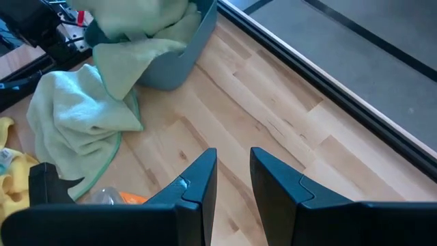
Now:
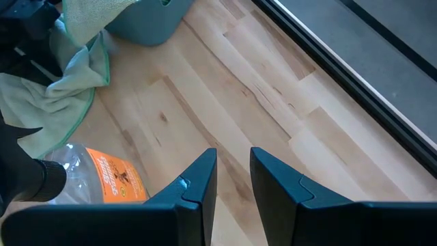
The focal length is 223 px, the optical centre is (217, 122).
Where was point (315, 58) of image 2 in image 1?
[321, 89]
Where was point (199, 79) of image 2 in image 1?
[213, 117]
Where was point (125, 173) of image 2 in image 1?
hidden
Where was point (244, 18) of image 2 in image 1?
[250, 57]
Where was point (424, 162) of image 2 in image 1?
out of view
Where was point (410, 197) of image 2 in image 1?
hidden
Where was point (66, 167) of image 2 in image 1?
hidden
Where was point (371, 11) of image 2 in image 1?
[374, 31]
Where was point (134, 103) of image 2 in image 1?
[156, 143]
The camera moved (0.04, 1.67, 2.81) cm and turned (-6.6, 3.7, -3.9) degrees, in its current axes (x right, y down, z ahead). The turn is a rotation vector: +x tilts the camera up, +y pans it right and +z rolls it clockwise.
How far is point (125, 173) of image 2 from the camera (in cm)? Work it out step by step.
In image 1: hidden, so can't triangulate
Depth ≈ 29.1 cm
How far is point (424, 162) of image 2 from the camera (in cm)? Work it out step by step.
In image 1: out of view, so can't triangulate
Depth ≈ 32.6 cm
